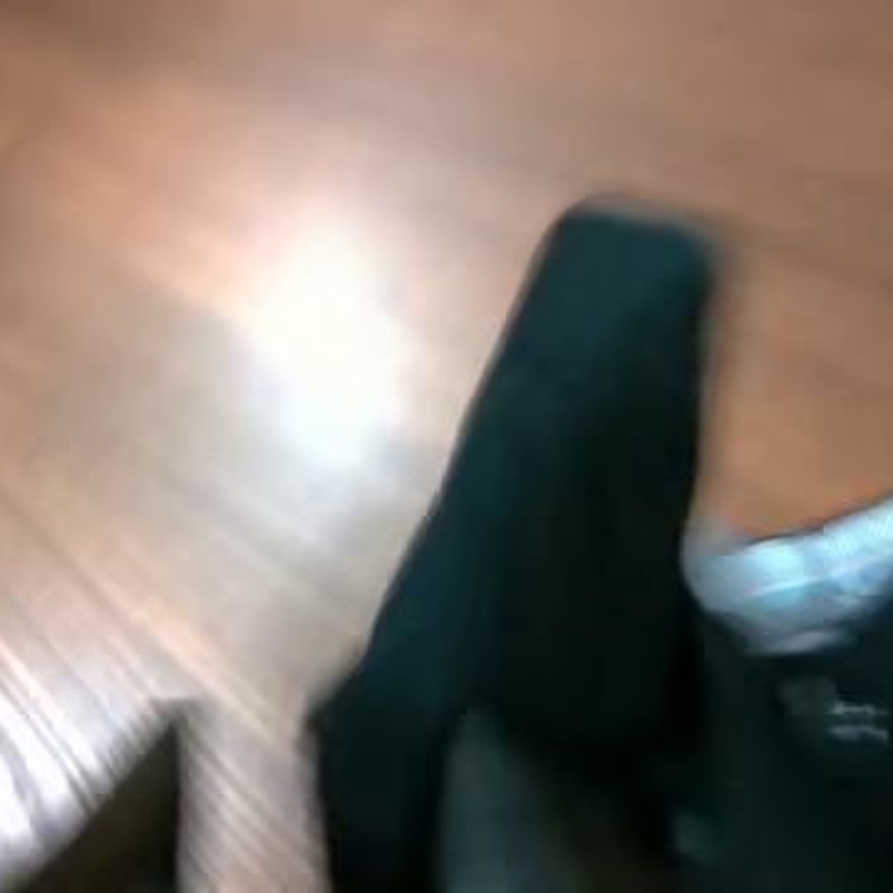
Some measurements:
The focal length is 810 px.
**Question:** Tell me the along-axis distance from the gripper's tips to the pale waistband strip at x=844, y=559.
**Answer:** 18.3cm.

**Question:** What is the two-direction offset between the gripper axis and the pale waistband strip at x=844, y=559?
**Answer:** You'd move 18.8cm to the right and 9.2cm down.

